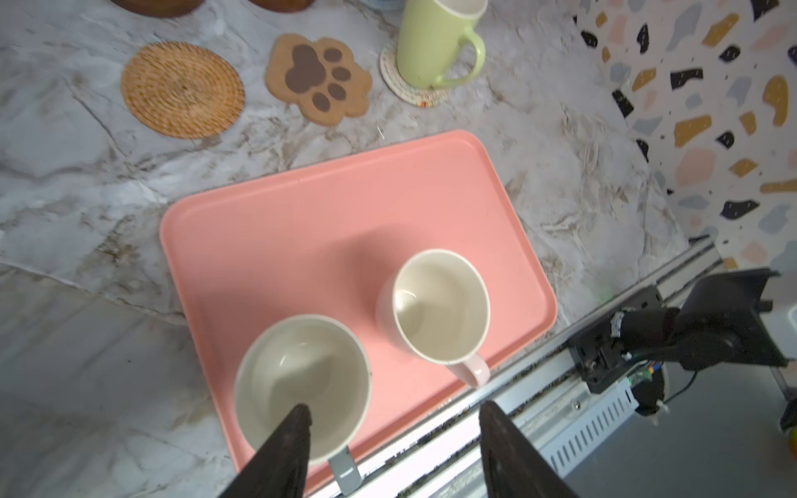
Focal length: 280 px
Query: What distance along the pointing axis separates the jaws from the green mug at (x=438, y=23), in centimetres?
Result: 30.1 cm
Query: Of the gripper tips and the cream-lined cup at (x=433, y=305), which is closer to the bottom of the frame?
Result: the gripper tips
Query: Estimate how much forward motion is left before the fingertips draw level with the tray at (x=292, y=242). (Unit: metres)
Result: 0.201 m
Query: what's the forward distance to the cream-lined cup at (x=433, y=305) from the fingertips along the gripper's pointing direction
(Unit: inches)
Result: 7.1 in
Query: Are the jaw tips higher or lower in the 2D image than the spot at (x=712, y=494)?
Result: higher
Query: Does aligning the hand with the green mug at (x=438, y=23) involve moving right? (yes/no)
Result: yes
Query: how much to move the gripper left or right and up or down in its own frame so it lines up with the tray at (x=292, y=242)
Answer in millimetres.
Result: left by 104 mm and down by 28 mm
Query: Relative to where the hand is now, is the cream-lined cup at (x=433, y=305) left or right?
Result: right
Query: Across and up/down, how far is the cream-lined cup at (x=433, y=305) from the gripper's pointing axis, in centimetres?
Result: right by 4.1 cm and down by 8.6 cm
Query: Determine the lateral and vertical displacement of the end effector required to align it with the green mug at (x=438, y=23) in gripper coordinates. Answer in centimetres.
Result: right by 4.7 cm and up by 16.1 cm
